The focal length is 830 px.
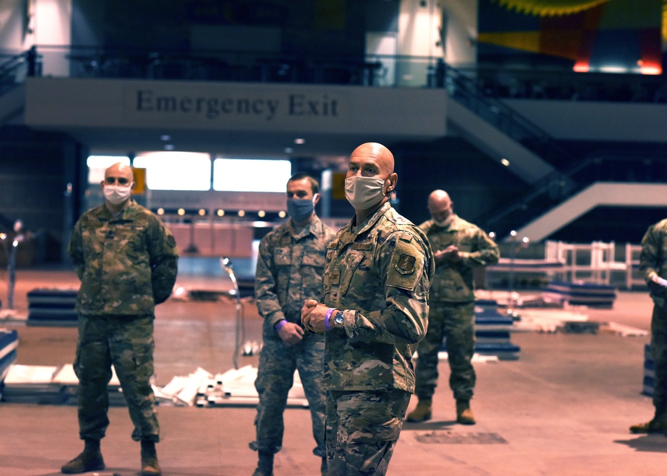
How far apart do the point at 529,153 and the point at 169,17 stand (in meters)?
12.1

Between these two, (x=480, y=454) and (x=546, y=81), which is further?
(x=546, y=81)

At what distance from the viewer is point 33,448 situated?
225 inches

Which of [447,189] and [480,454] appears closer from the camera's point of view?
[480,454]

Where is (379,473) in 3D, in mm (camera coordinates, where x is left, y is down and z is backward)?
(-186, 959, -3365)

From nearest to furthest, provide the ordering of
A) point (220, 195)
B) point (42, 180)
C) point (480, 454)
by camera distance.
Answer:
point (480, 454) → point (42, 180) → point (220, 195)

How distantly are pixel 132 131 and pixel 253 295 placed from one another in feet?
28.6

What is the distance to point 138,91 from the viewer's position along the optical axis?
2020 cm

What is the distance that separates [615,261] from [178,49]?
13.7 meters

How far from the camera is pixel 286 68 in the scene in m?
20.8

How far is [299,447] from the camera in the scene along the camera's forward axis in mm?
5977

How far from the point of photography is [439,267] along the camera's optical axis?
6934 mm

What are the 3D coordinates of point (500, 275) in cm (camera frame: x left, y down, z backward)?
(-422, 94, -2092)

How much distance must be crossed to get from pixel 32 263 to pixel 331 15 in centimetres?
1145

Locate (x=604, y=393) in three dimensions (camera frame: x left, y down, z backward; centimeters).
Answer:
(-272, 155, -830)

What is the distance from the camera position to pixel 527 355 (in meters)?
10.5

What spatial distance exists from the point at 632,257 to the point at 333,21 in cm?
1134

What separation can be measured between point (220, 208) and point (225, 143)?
6.48 meters

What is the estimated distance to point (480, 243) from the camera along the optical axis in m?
7.13

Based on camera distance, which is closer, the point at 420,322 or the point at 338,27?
the point at 420,322

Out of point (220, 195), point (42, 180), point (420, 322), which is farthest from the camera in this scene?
point (220, 195)

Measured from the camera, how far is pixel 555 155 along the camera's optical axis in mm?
22203

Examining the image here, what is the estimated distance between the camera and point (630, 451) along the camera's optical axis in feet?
19.8
